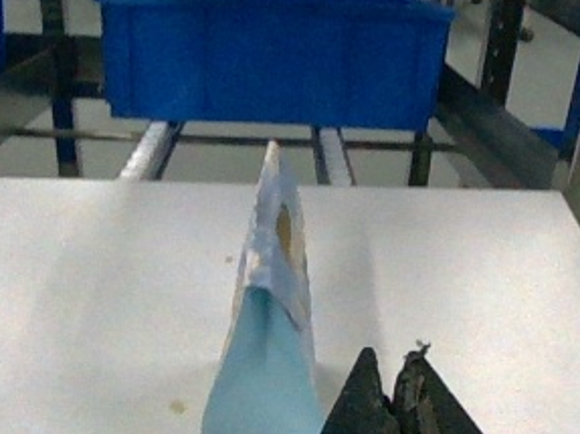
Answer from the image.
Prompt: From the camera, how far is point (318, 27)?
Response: 103.8 centimetres

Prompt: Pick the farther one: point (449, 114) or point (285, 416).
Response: point (449, 114)

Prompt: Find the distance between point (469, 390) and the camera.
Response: 48.9 centimetres

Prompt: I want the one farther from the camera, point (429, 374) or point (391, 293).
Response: point (391, 293)

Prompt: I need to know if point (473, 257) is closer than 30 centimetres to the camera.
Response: no

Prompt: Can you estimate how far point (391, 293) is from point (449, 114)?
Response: 64.7 centimetres

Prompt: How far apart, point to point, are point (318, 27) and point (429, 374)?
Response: 98.3 centimetres

